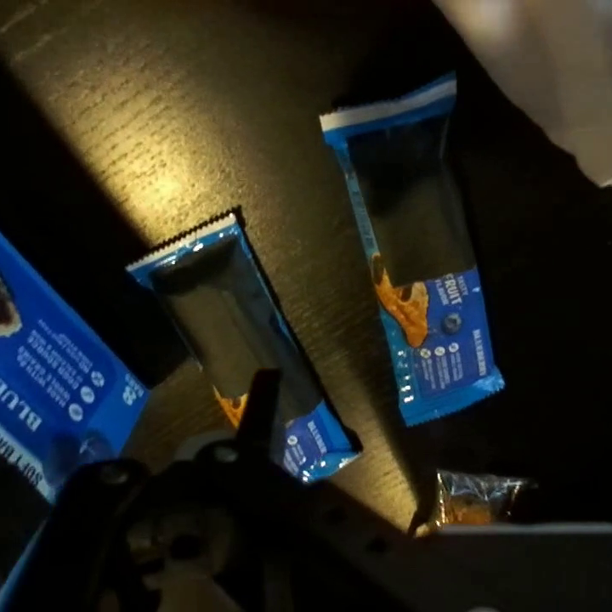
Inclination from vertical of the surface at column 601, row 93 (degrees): 54 deg
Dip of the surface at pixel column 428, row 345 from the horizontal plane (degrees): 2 deg
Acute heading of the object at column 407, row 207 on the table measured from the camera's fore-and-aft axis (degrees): 19 deg
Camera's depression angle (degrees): 63 deg
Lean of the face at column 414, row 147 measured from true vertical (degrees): 70 deg
